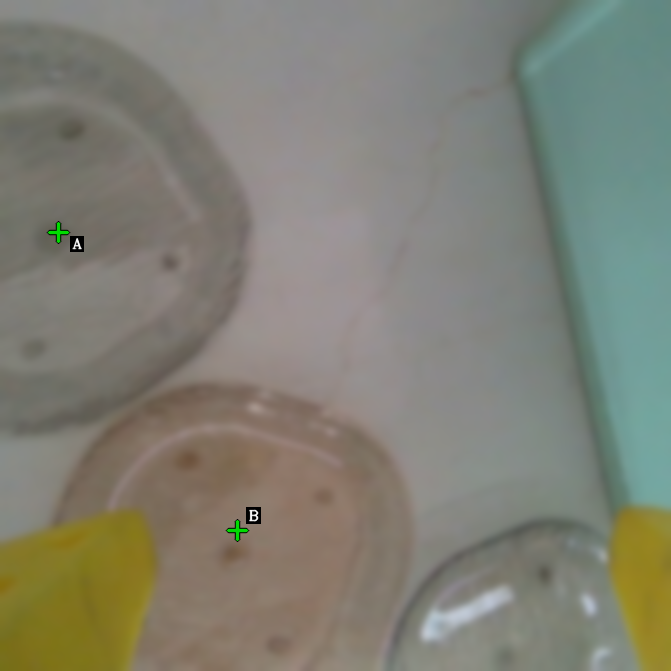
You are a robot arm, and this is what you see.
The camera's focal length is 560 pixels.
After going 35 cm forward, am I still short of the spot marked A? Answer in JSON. {"answer": false}
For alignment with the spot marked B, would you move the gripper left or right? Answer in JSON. {"answer": "left"}
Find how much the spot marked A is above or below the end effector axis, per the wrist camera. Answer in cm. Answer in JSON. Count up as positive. {"up_cm": 1.1}
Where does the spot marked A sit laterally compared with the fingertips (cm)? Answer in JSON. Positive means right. {"right_cm": -12.8}
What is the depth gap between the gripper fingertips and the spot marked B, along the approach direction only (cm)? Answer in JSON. {"answer_cm": 10.8}
